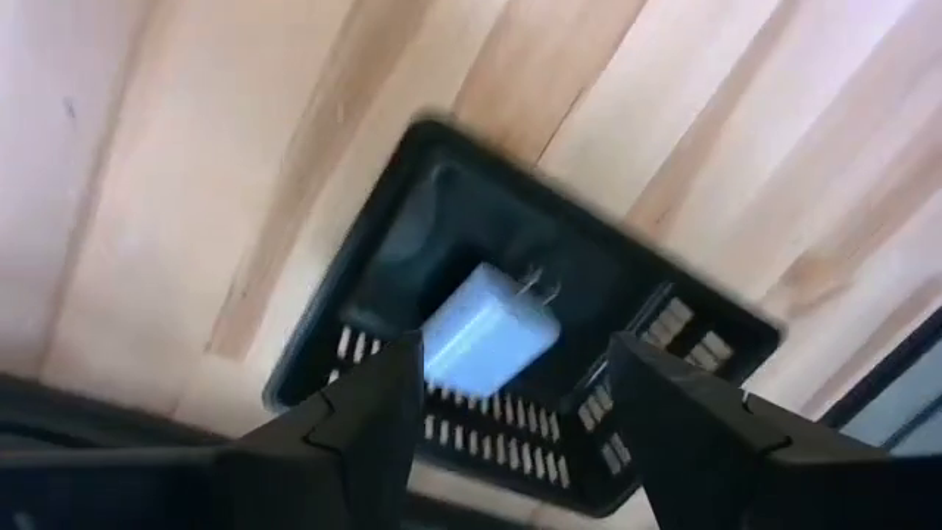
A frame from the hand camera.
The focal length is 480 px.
The white plug-in charger is the target; the vertical direction the black slotted bin at (440, 147) needs to travel in the image is down.
Relative to the black slotted bin at (440, 147), the gripper is on the right.
